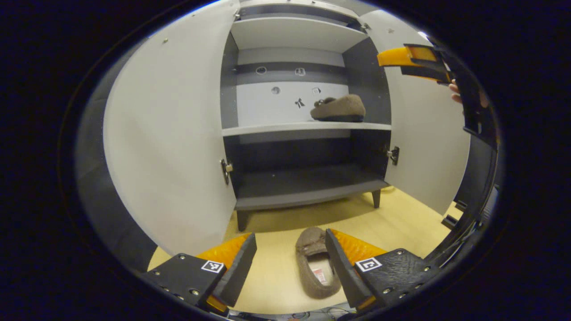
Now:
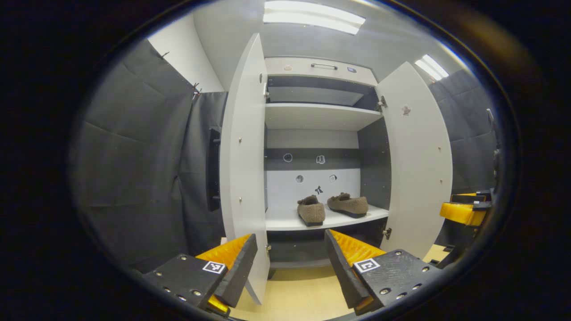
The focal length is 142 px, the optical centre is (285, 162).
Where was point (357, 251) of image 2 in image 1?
on the gripper
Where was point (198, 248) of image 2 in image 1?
hidden
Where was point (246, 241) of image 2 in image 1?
on the gripper
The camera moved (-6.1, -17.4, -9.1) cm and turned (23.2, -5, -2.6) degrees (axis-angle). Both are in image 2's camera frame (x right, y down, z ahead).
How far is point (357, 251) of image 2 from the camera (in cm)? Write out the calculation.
Same point in image 1: it moves with the camera, so can't triangulate
Depth by eye: about 8.9 cm
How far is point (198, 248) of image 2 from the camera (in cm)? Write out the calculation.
Same point in image 1: hidden, so can't triangulate
Depth by eye: about 77.1 cm
